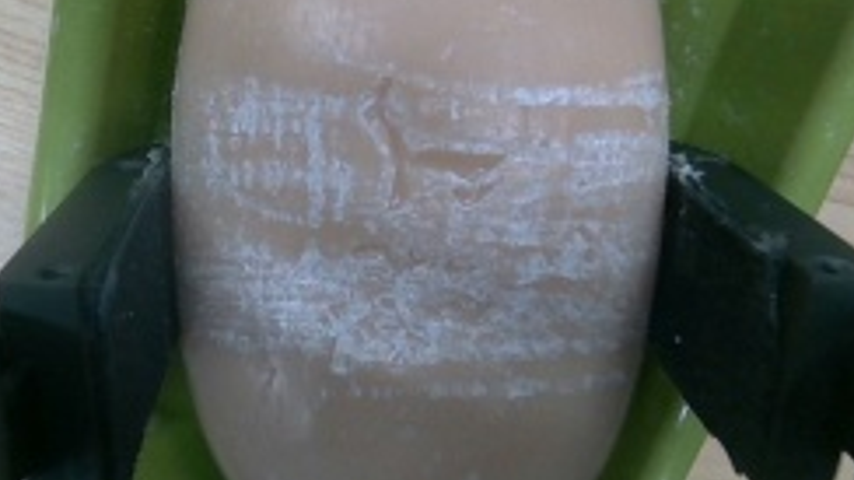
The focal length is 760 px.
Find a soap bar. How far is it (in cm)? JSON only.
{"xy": [421, 96], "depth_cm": 7.1}
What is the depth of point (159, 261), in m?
0.081
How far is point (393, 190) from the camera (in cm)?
7.3
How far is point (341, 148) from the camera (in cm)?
7.2
